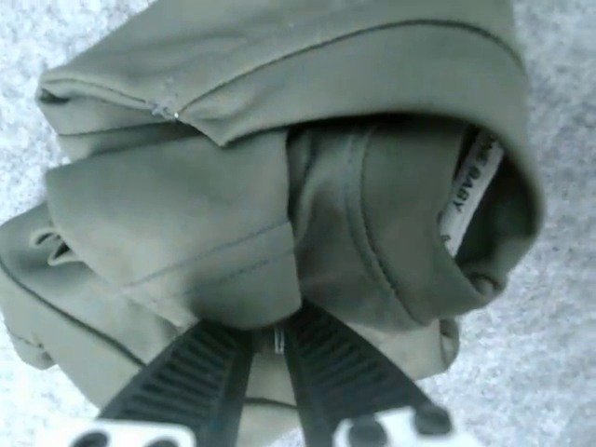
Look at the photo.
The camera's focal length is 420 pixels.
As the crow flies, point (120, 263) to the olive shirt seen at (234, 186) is 29 millimeters.
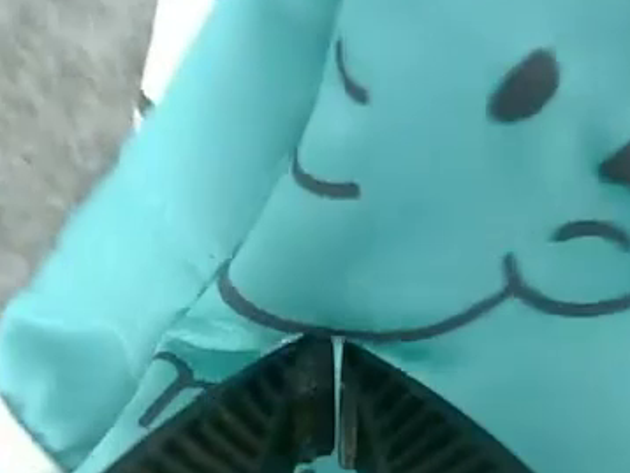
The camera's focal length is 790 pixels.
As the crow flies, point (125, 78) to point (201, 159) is 32 millimeters.
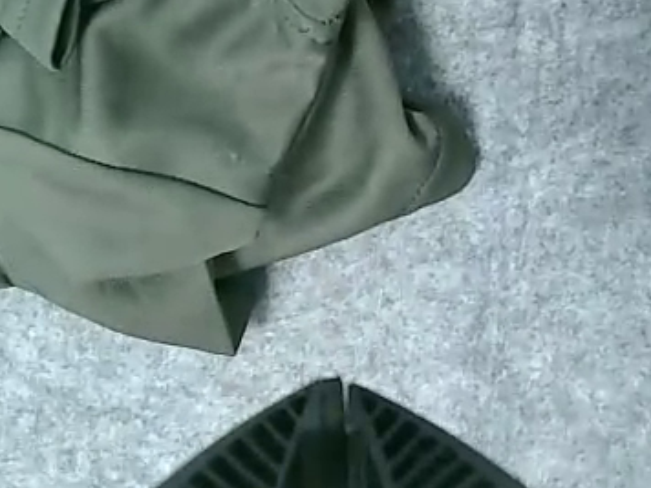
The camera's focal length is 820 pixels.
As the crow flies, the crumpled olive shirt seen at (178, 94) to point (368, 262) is 76 millimeters.
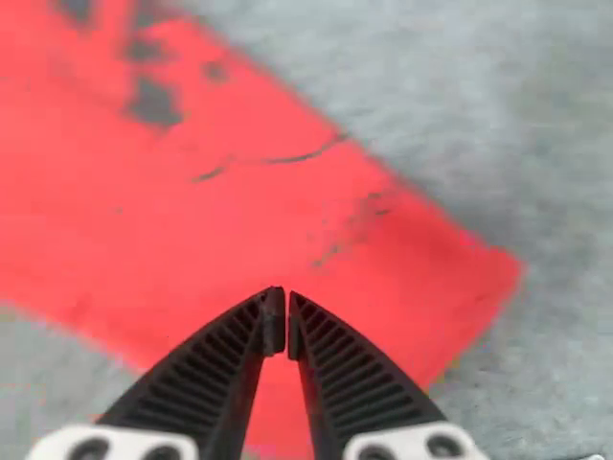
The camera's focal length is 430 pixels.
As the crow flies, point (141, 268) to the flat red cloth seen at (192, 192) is 43 millimeters.
